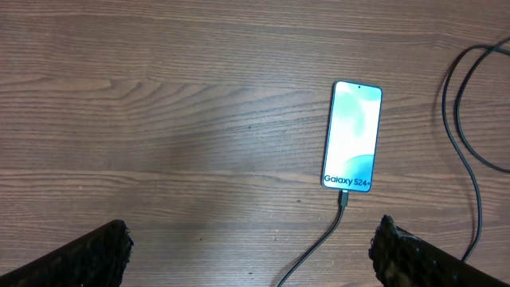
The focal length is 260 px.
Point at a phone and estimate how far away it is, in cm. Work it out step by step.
Position in the image: (356, 100)
Opposite edges: (345, 189), (358, 84)
Apparent size = sqrt((358 - 345)^2 + (189 - 84)^2) = 106 px
Actual size: about 15.7 cm
Depth = focal length * actual size / apparent size = 260 * 15.7 / 106 = 38.5 cm
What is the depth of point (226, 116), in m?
0.371
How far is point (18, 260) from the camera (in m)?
0.339
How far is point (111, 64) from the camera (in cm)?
35.5
